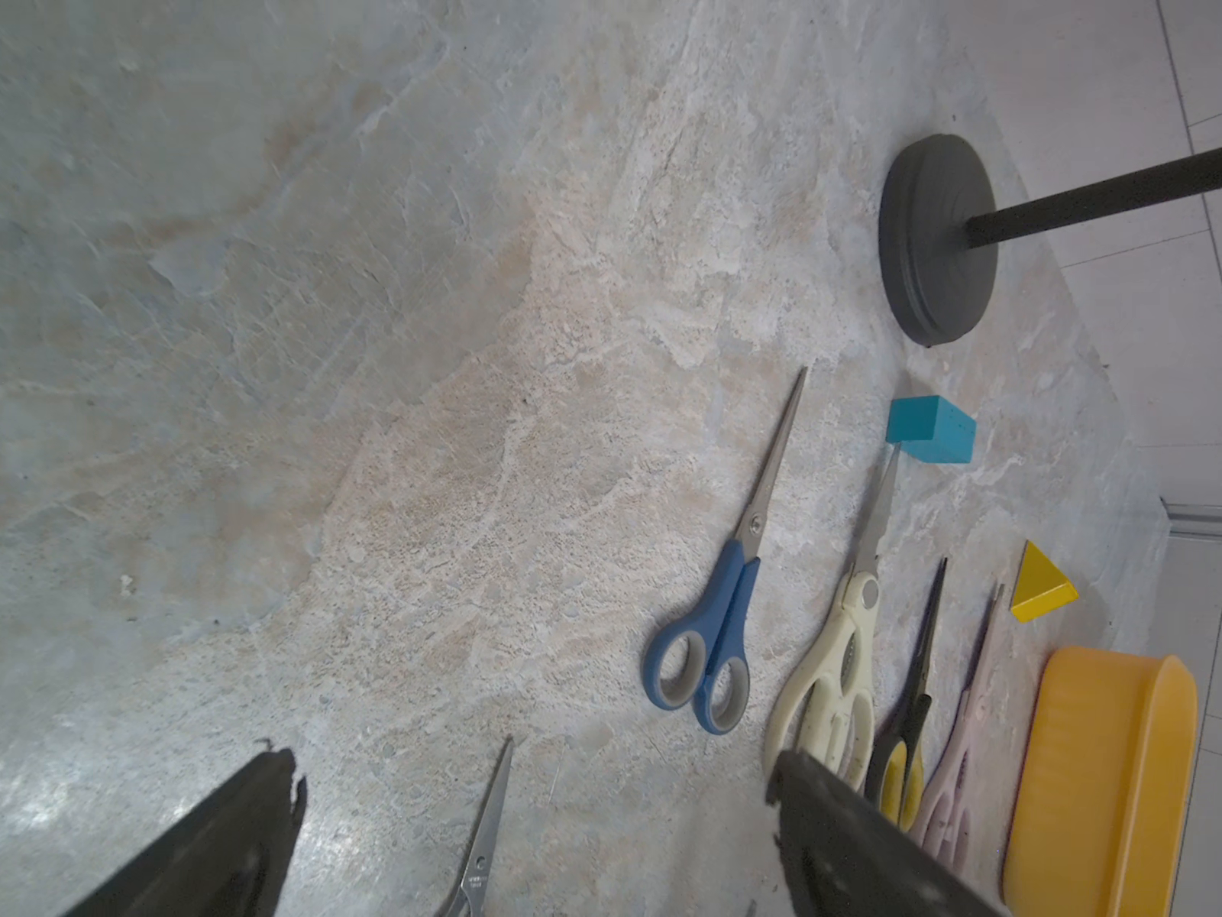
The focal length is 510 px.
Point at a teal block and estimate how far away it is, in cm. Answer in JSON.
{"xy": [932, 428], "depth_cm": 28.4}
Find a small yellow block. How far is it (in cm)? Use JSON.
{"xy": [1043, 587], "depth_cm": 39.8}
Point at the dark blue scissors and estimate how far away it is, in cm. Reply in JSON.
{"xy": [712, 628], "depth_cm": 22.5}
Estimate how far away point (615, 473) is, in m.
0.206
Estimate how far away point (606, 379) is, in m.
0.202
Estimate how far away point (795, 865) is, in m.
0.084
